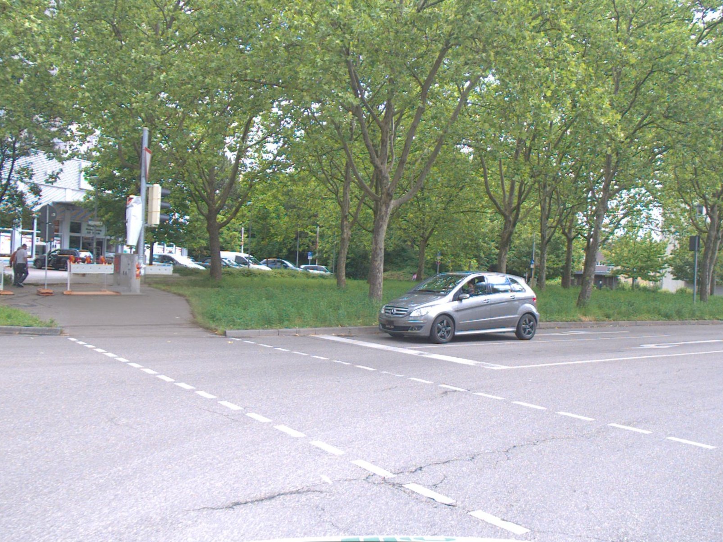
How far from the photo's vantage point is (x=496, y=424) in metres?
7.58

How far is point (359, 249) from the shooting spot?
199 ft

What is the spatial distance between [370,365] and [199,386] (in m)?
3.60

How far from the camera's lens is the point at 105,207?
3743cm

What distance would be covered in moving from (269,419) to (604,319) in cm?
1913

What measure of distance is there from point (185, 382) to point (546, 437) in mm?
4796

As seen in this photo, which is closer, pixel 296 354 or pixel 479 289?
pixel 296 354

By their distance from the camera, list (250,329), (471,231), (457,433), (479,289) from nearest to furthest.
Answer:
(457,433) → (250,329) → (479,289) → (471,231)

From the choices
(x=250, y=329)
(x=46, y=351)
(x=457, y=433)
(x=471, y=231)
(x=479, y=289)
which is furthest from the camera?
(x=471, y=231)

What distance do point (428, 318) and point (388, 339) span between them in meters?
1.13

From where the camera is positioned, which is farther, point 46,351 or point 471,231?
point 471,231

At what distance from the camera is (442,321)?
16401 millimetres

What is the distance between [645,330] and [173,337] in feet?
46.4

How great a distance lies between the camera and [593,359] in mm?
13425

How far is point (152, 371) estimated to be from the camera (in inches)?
406

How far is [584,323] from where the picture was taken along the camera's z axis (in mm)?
23370

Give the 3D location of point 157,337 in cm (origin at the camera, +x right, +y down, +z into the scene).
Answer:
(-435, 135, 1558)

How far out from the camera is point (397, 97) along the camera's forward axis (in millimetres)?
17094

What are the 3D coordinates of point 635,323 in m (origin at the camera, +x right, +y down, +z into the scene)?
(9.37, 1.70, 25.02)

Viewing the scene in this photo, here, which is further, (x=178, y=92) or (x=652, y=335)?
(x=652, y=335)

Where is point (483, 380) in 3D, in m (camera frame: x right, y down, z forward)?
(1.78, 1.52, 10.66)

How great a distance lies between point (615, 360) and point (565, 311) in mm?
10930

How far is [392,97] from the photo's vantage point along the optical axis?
676 inches
